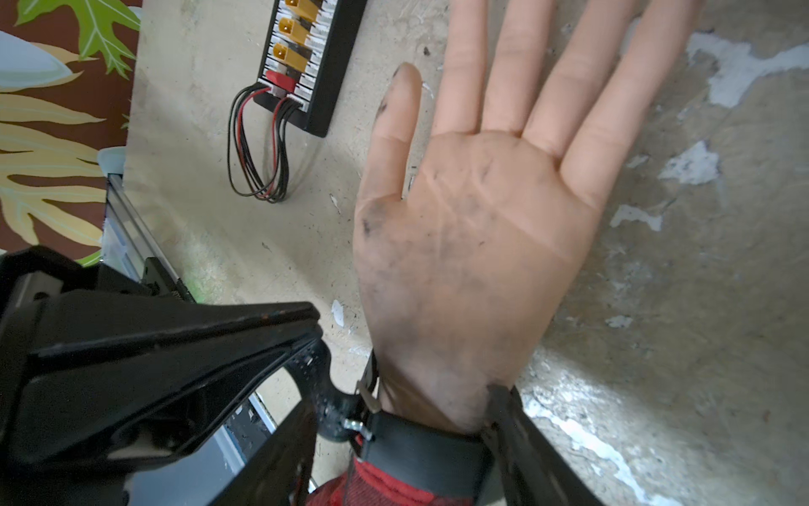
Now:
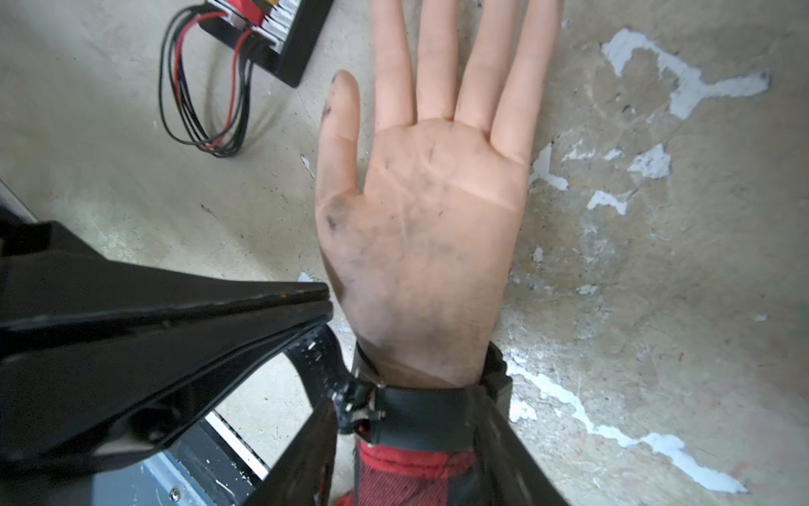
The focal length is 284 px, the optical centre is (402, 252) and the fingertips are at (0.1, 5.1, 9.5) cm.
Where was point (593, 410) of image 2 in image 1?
[641, 472]
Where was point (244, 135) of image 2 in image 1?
[287, 183]
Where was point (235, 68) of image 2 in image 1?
[274, 129]
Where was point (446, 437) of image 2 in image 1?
[435, 477]
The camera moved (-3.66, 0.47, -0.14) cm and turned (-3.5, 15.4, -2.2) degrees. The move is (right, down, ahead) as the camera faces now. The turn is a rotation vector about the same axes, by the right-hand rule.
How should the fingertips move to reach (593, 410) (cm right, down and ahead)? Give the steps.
Match in image 1: (641, 472)
Lens distortion: small
With the camera's turn undone = (641, 472) rotated by (3.5, -15.4, 2.2) degrees = (520, 421)
Parallax in x = 520 - 593 = -73 px
Pixels from centre = 520 - 402 = 118 px
Depth = (focal length * move right - pixels from centre * move ahead) / parallax = (284 * (-3.66) - 118 * (-0.14)) / (-73) = (-1039.44 - (-16.52)) / (-73) = -1022.92 / (-73) = 14.0 cm
Right of the camera ~ 9.4 cm
Down from the camera ~ 7.3 cm
Offset = (right, down, depth) - fingertips = (9.4, 7.3, 14.0) - (0.1, 5.1, 9.5) = (9.3, 2.2, 4.5) cm
Between the fingers? no
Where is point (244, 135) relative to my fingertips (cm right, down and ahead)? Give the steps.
Match in image 1: (287, 183)
Lens distortion: small
With the camera's turn undone = (287, 183) rotated by (3.5, -15.4, 2.2) degrees = (185, 144)
Parallax in x = 185 - 244 = -59 px
Pixels from centre = 185 - 402 = -217 px
Depth = (focal length * move right - pixels from centre * move ahead) / parallax = (284 * (-3.66) - (-217) * (-0.14)) / (-59) = (-1039.44 - 30.38) / (-59) = -1069.82 / (-59) = 18.1 cm
Right of the camera ~ -10.1 cm
Down from the camera ~ -6.9 cm
Offset = (right, down, depth) - fingertips = (-10.1, -6.9, 18.1) - (0.1, 5.1, 9.5) = (-10.2, -12.0, 8.6) cm
Between the fingers? no
